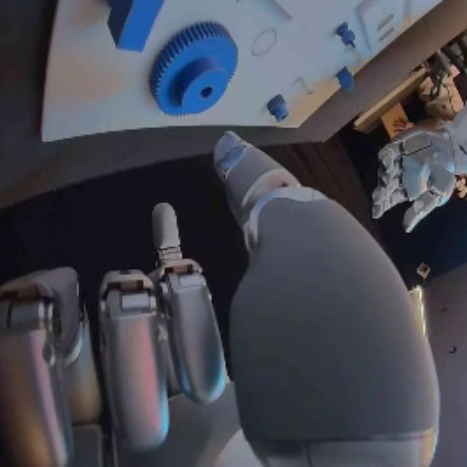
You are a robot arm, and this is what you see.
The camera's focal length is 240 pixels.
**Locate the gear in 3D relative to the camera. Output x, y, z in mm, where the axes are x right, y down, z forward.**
(-21, -86, 123)

